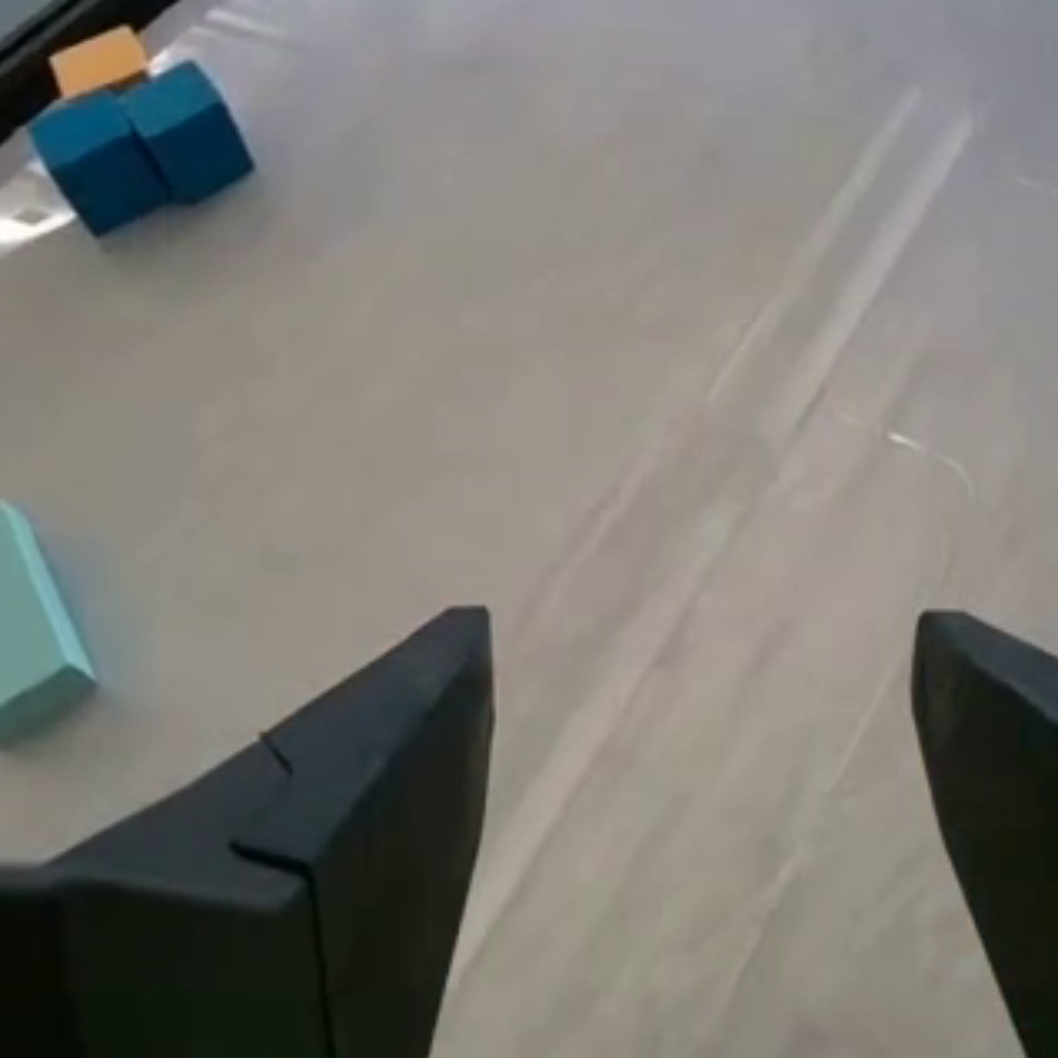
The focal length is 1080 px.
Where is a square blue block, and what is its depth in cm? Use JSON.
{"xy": [88, 148], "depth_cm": 35.1}
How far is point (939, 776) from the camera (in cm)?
9.7
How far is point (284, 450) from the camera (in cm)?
31.7
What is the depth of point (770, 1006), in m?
0.226
